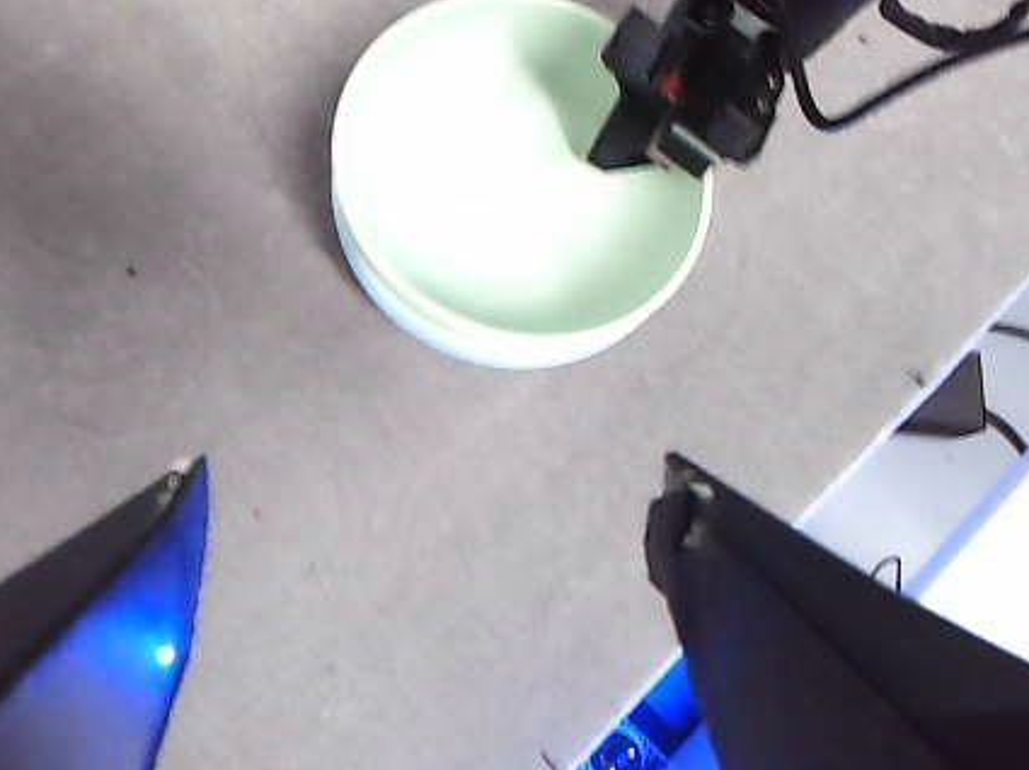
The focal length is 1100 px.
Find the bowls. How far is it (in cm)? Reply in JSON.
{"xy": [478, 187], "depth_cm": 44.2}
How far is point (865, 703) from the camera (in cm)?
8.3
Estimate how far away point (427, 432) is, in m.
0.441
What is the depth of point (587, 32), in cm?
42.9
